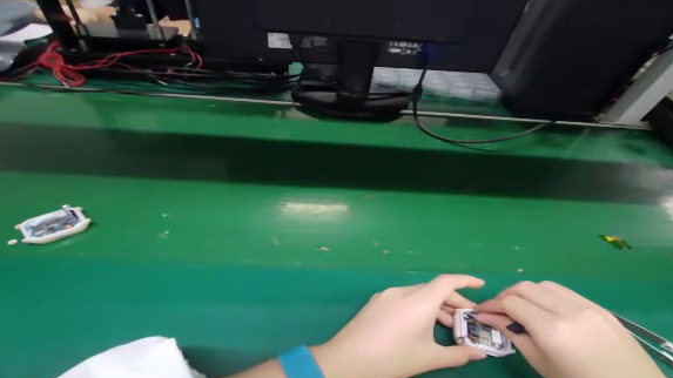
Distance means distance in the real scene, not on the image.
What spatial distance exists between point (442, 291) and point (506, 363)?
0.09m

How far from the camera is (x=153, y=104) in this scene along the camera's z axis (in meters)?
0.60

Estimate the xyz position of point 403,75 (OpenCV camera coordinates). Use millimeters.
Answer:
(119, -267, 658)

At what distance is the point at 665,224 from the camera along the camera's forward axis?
0.45m

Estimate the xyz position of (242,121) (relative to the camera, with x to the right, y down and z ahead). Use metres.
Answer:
(-0.162, -0.154, 0.638)

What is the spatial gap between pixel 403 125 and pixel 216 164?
36.9cm

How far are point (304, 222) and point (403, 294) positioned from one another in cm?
18.2

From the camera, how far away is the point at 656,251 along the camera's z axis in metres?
0.38

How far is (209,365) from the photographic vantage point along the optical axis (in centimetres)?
24.6

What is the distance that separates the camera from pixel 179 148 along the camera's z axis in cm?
69.7

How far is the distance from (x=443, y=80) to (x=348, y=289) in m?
0.56

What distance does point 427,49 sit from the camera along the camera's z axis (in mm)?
568

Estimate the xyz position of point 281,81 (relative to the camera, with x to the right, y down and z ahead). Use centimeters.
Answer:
(-9.5, -24.5, 63.8)

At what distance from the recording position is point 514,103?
2.050 feet

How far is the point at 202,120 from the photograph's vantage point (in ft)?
2.10

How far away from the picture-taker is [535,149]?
21.96 inches
